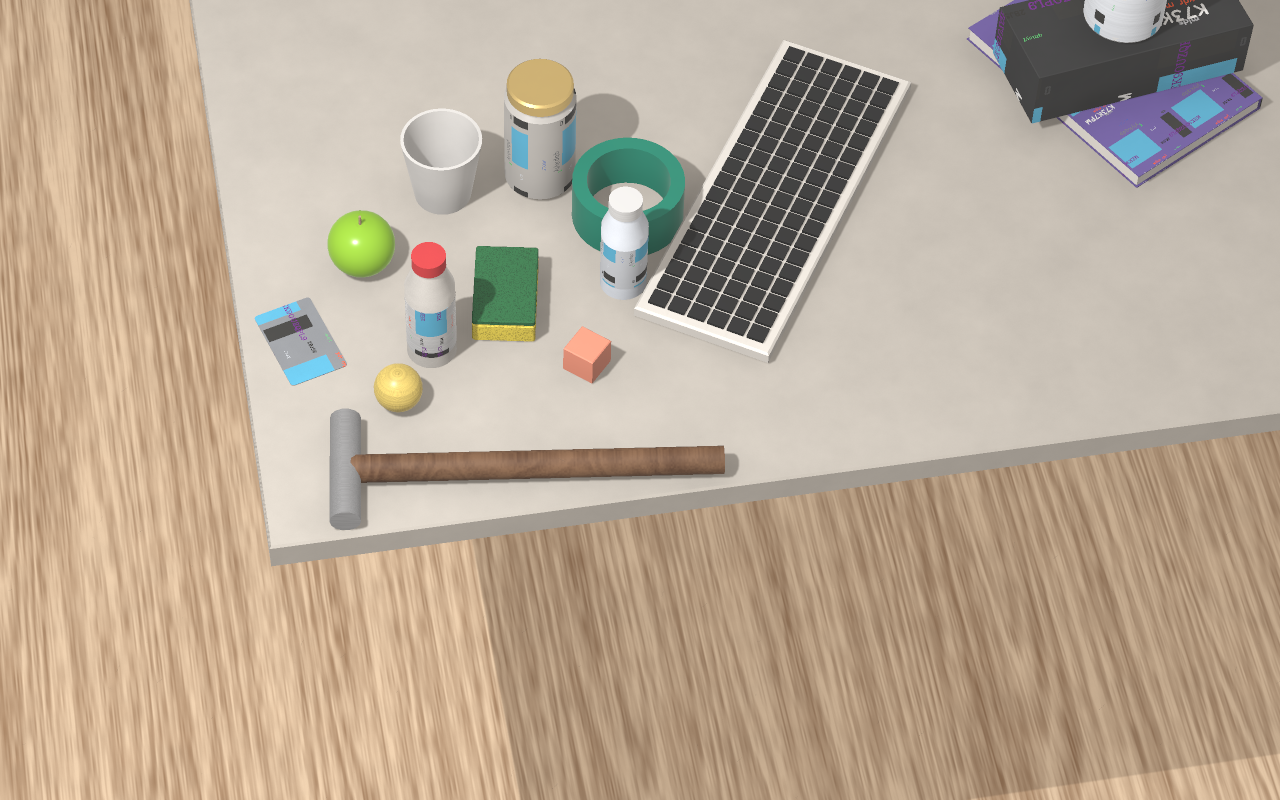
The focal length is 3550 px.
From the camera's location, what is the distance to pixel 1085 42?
328.3cm

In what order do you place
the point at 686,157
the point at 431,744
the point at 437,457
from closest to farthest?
the point at 437,457 < the point at 686,157 < the point at 431,744

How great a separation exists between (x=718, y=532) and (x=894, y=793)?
1.289ft

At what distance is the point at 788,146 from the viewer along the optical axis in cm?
328.2

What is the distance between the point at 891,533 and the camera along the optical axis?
4095 millimetres

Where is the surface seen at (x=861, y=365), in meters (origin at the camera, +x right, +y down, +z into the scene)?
(0.197, -0.031, 3.151)

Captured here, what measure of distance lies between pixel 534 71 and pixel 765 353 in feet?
1.078

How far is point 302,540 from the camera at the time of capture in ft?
9.919

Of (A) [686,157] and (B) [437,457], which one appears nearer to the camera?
(B) [437,457]

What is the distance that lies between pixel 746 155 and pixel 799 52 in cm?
14.0

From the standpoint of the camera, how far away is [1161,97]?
10.928ft

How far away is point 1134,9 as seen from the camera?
324.3 centimetres

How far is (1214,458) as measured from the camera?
4.171m

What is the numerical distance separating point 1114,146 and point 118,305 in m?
1.452

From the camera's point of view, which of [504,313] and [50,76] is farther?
[50,76]

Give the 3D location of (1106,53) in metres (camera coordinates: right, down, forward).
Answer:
(0.431, -0.320, 3.276)

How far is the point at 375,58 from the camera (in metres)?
3.358
